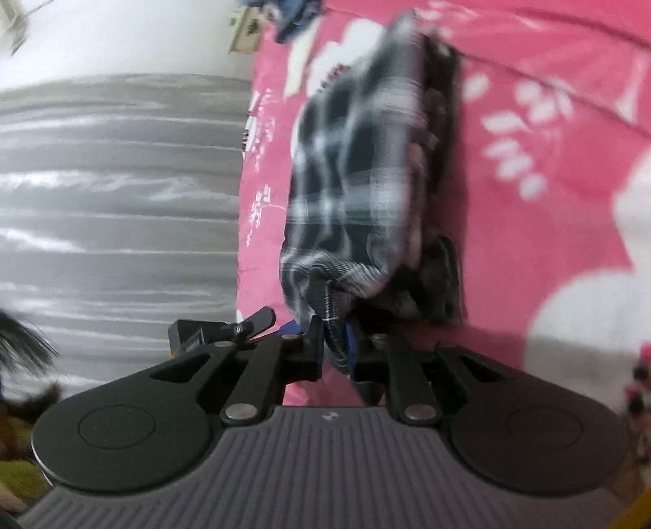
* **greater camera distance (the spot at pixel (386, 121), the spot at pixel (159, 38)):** the spot at pixel (159, 38)
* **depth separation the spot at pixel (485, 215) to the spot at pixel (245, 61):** 1287 millimetres
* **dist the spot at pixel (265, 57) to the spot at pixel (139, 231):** 1163 millimetres
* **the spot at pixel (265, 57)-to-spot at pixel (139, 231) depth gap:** 753 millimetres
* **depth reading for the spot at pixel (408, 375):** 73 millimetres
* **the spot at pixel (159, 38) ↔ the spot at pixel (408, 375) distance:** 1963 millimetres
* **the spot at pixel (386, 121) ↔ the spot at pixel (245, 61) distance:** 1726 millimetres
